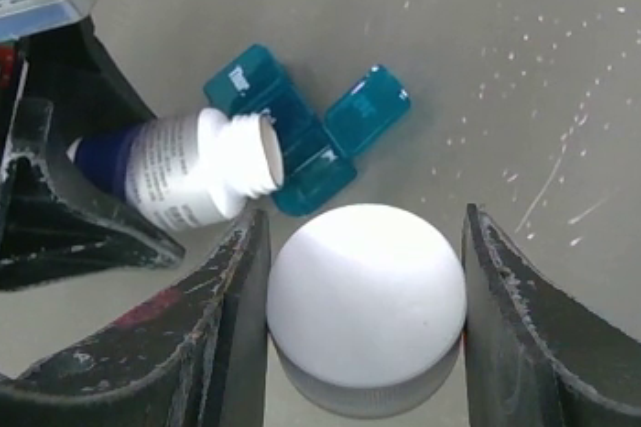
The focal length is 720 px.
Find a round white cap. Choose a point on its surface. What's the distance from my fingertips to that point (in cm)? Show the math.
Where the fingertips would meet: at (375, 226), depth ≈ 14.9 cm
Round white cap: at (367, 297), depth ≈ 13.2 cm
Forward = object depth - fingertip depth = 13.2 - 14.9 = -1.7 cm
Right of the fingertips ≈ -0.1 cm
Down from the fingertips ≈ 1.1 cm
Distance = √(forward² + right² + down²) = √((-1.7)² + (-0.1)² + 1.1²) = 2.0 cm
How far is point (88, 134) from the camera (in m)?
0.327
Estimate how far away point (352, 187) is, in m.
0.352
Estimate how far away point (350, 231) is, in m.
0.141
